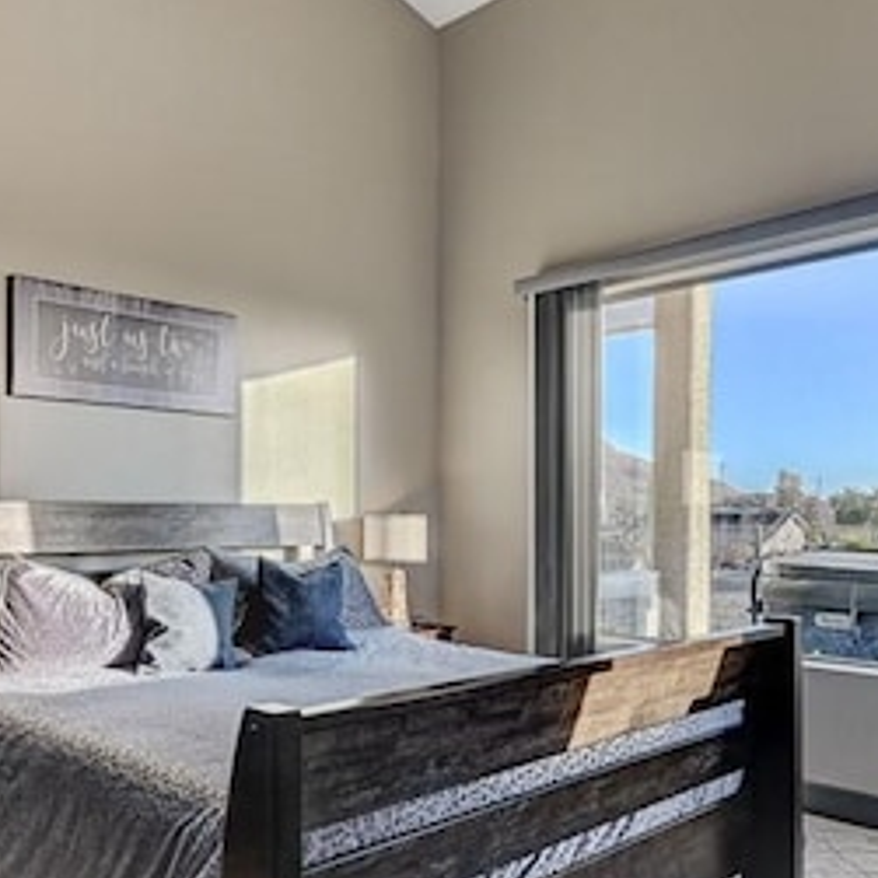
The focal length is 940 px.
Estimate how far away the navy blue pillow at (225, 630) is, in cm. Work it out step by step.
Edges: (215, 579), (231, 668)
Real span ≈ 34.4 cm
Span in pixels = sqrt((231 - 215)^2 + (668 - 579)^2) = 90 px
Depth = focal length * real span / span in pixels = 940 * 34.4 / 90 = 359.3 cm
